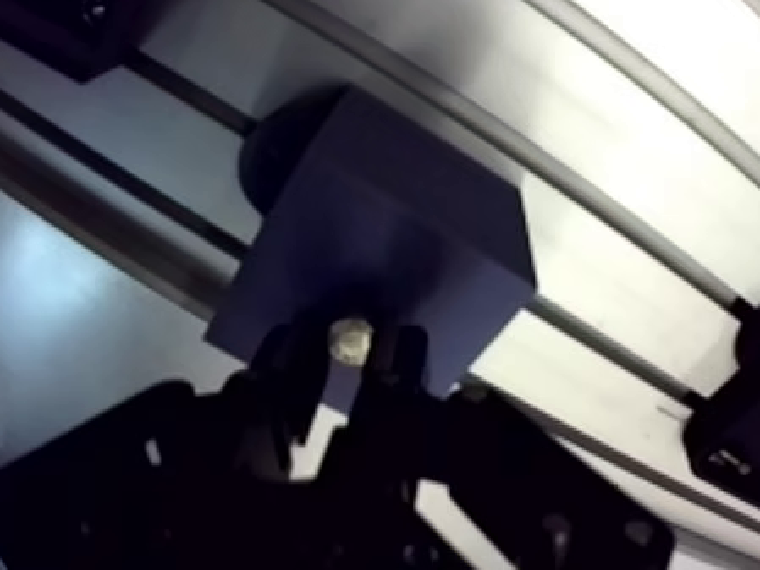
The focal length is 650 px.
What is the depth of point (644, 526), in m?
0.09
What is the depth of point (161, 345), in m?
0.27
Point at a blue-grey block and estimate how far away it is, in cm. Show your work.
Pixel: (393, 237)
Opposite edges: (266, 217), (531, 270)
Size in the image = √((531 - 266)² + (270 - 217)²) = 270 px
True size ≈ 7.6 cm
Distance = focal length × true size / size in the image = 650 × 7.6 / 270 = 18.3 cm
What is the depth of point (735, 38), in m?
0.21
